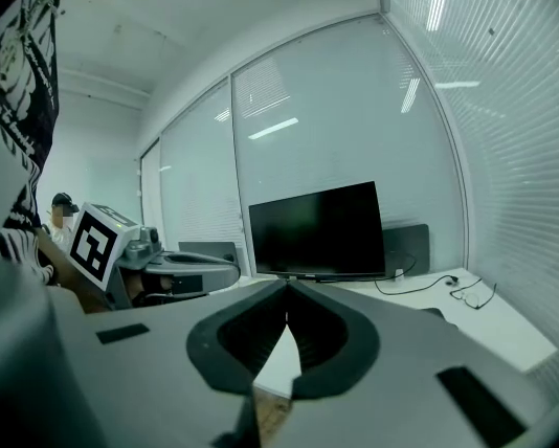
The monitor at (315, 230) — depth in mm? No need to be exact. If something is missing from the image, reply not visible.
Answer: 650
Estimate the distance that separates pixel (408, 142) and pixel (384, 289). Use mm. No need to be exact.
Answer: 677
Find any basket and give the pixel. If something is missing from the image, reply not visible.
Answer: not visible
